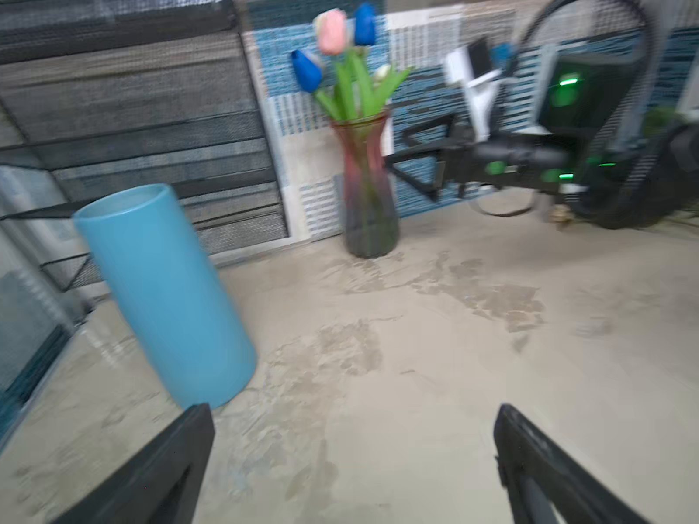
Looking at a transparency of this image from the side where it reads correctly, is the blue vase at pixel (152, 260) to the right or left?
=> left
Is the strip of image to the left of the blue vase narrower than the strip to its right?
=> yes
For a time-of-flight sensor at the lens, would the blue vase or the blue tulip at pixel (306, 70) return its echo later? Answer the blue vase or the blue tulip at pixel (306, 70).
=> the blue tulip
